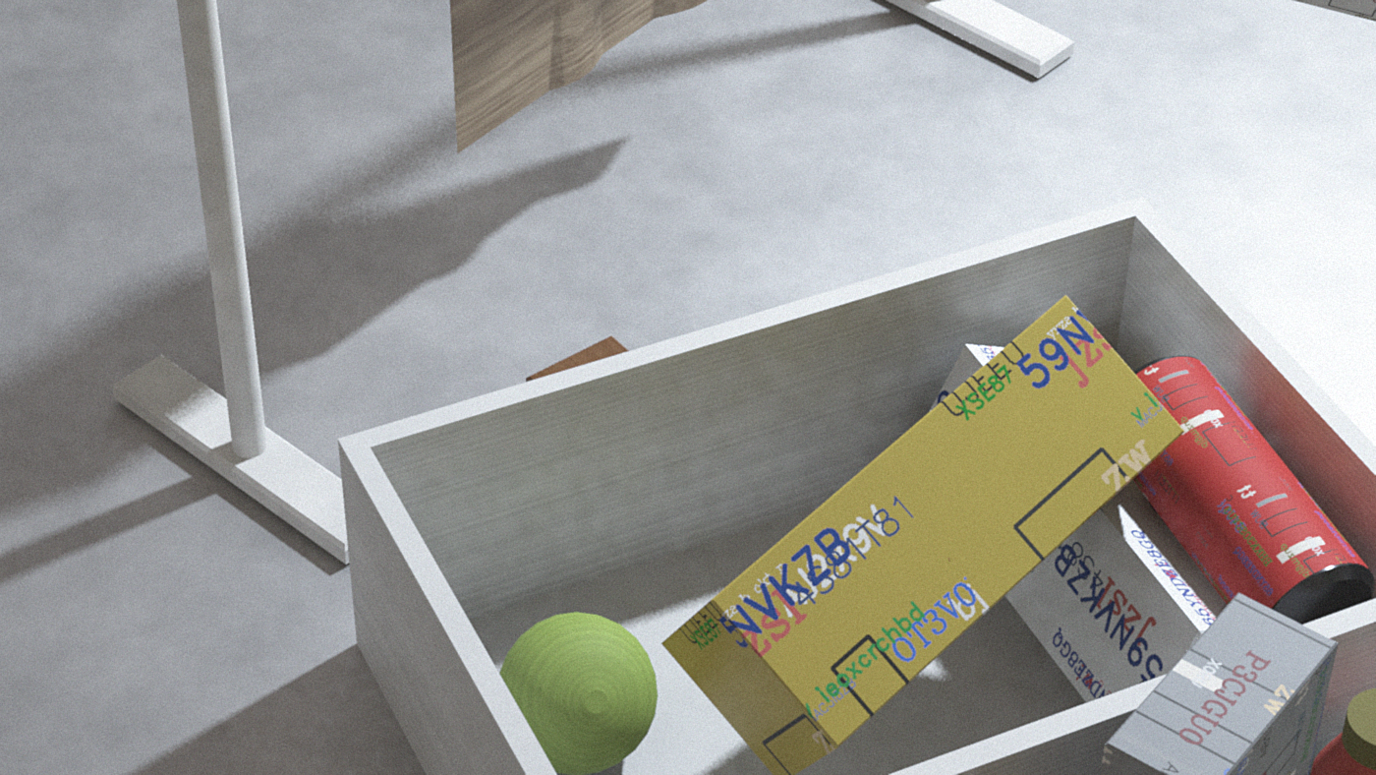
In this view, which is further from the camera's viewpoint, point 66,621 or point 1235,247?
point 1235,247

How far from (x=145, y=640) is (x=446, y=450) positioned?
0.558 feet

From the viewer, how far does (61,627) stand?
4.242 ft

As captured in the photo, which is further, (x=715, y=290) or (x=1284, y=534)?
(x=715, y=290)

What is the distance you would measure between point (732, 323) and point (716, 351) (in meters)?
0.015

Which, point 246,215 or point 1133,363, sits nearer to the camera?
point 1133,363

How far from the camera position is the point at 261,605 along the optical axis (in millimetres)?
1304

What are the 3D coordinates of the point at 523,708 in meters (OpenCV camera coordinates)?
(-0.066, 0.128, 1.194)

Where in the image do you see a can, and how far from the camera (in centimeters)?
(1243,504), 119.1 centimeters

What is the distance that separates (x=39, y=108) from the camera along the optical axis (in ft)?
5.155

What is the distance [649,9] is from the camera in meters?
1.469

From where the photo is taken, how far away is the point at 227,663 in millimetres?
1278

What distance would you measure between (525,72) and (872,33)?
28.7 centimetres

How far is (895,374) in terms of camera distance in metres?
1.317

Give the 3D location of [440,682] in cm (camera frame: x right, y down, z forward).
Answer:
(-9.6, 11.4, 116.1)

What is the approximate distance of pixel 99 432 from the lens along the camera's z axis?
4.546 feet

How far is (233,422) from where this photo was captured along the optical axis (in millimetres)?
1344

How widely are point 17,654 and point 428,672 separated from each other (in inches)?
8.37
